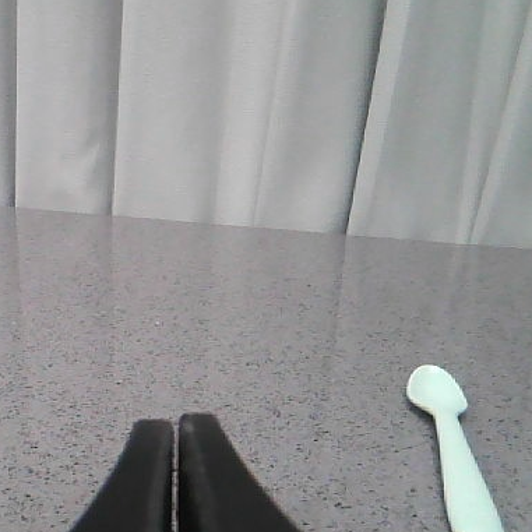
how much further does the gripper need to advance to be level with the spoon at x=455, y=465
(Unit: cm) 18.0
How far should the hand move laterally to line up with the spoon at x=455, y=465 in cm? right by 14.2
The spoon at x=455, y=465: how far above or below the gripper axis, as the wrist camera sees it in cm? down by 13.2
